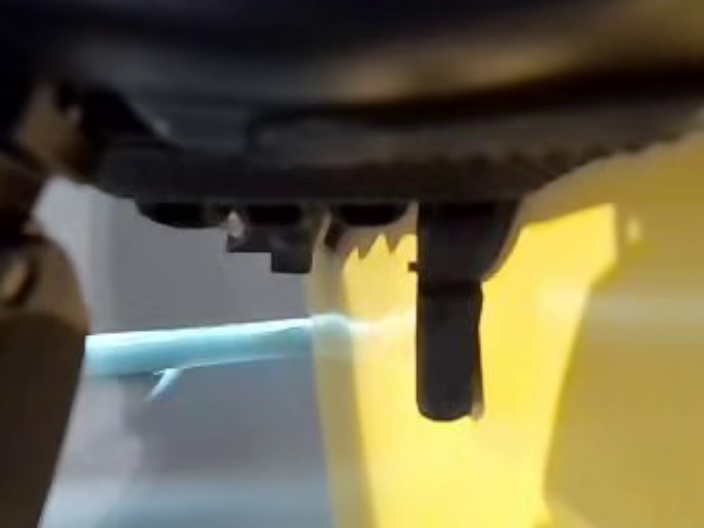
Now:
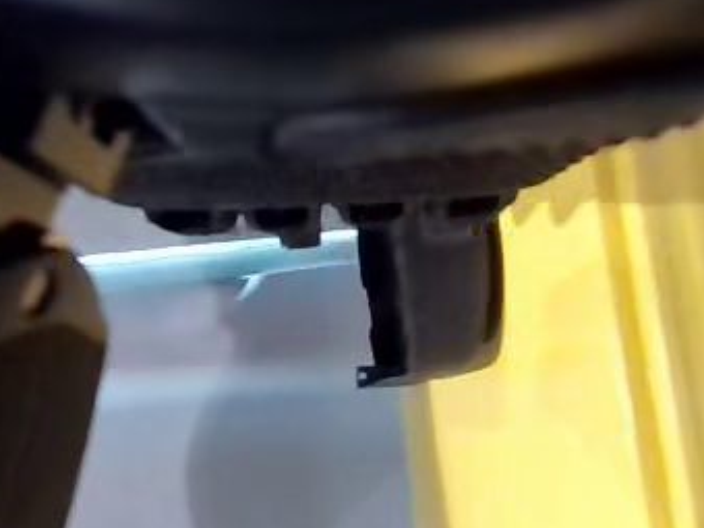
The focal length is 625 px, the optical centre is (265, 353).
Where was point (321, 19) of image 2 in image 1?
on the gripper
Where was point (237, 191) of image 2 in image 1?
on the gripper
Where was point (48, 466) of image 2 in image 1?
on the gripper
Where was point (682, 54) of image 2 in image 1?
on the gripper
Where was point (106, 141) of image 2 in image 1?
on the gripper
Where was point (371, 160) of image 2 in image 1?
on the gripper
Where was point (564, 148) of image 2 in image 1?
on the gripper
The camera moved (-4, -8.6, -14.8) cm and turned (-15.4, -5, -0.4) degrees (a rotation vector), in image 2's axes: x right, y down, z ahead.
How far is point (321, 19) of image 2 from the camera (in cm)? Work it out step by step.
In image 1: it moves with the camera, so can't triangulate
Depth: about 4.7 cm
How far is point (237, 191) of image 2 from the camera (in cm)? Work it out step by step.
In image 1: it moves with the camera, so can't triangulate
Depth: about 7.3 cm
